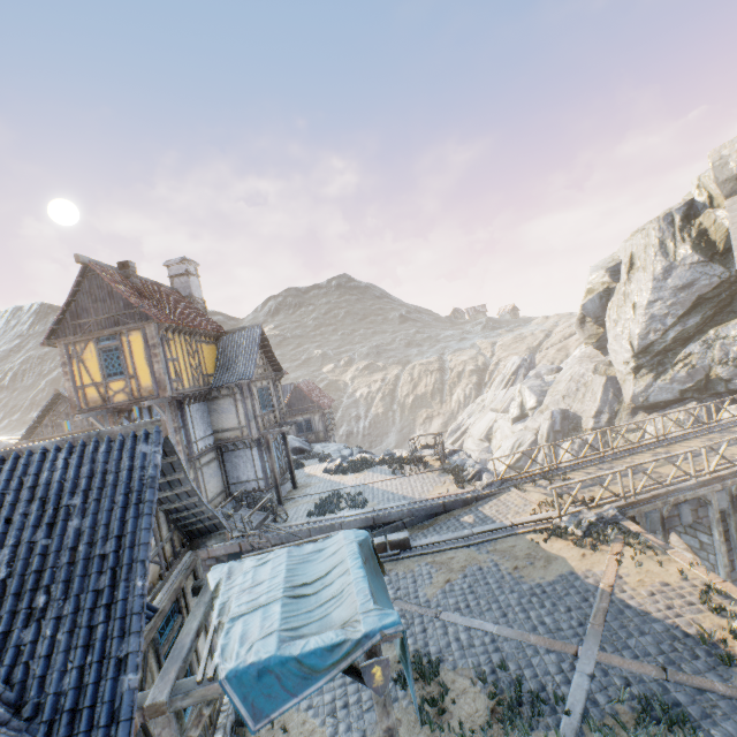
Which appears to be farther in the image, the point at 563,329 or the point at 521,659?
the point at 563,329

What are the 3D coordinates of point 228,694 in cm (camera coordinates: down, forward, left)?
(421, 475, 180)

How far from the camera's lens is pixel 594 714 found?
6.34 m

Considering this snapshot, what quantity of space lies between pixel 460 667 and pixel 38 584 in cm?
775

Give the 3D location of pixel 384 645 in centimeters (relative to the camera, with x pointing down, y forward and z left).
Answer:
(661, 879, -37)

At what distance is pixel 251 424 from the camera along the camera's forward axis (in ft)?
62.9

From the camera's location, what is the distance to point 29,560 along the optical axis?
15.7 ft

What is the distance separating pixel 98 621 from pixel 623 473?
17538 mm

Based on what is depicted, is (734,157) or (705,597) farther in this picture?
(734,157)

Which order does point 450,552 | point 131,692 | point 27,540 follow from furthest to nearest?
point 450,552, point 27,540, point 131,692

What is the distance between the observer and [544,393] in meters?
41.7

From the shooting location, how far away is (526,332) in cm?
7919

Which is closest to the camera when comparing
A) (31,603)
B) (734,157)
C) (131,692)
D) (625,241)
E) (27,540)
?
(131,692)

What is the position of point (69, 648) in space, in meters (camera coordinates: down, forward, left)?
(3.20, 4.20, 3.41)

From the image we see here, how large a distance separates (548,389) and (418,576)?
119ft

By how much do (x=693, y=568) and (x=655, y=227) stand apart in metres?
27.3

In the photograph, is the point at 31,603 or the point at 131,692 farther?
the point at 31,603

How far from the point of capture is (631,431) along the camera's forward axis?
3012cm

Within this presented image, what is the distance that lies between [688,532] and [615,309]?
75.8 feet

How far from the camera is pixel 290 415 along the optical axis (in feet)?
116

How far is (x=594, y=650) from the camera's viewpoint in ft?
24.7

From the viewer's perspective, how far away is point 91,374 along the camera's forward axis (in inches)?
590

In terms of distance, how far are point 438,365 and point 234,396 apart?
58.9 metres
